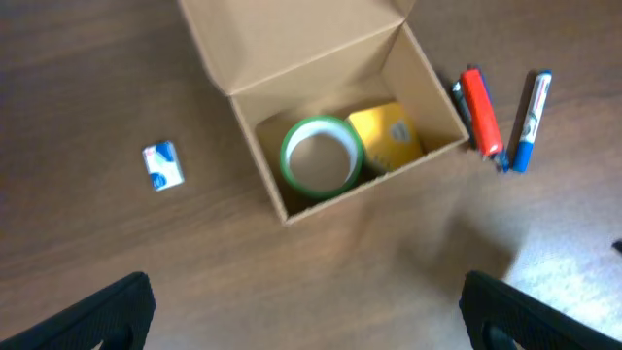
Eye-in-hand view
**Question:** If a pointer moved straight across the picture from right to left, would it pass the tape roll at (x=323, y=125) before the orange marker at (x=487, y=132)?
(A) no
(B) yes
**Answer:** A

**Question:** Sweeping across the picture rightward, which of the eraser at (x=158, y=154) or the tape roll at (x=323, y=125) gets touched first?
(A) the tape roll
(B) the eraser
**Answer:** B

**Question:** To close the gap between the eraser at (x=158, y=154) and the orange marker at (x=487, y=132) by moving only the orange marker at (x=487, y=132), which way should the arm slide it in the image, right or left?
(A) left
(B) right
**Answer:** A

